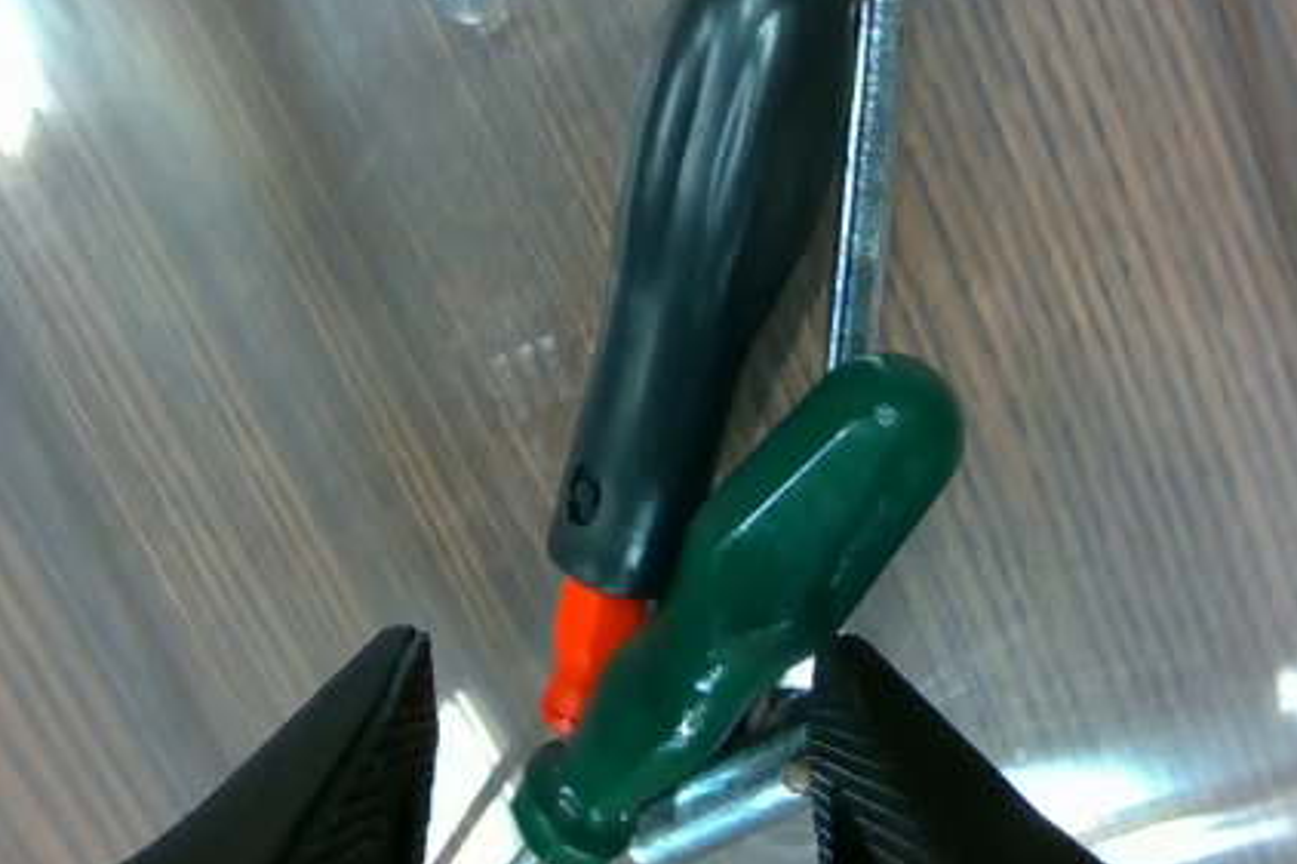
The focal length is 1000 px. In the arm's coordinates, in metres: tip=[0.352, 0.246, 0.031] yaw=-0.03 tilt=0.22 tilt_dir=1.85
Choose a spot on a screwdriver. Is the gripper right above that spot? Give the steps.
Screwdriver: pixel (745, 99)
Spot straight below the gripper: (635, 577)
Offset right in the picture ≈ 0.010 m
Offset up in the picture ≈ 0.053 m
Picture right, in the arm's axes = (cos(yaw), sin(yaw)) = (cos(-0.03), sin(-0.03)) = (1.000, -0.030)
Picture up, in the arm's axes = (-sin(yaw), cos(yaw)) = (0.030, 1.000)
Move = offset right × picture right + offset up × picture up = 0.010 × (1.000, -0.030) + 0.053 × (0.030, 1.000) = (0.012, 0.053) m
New position = tip + move = (0.352, 0.246) + (0.012, 0.053) = (0.364, 0.299) m
Length of the move = √(0.012² + 0.053²) = 0.054 m
Lined up (within 0.02 m)? 0.054 ≥ 0.02, so no
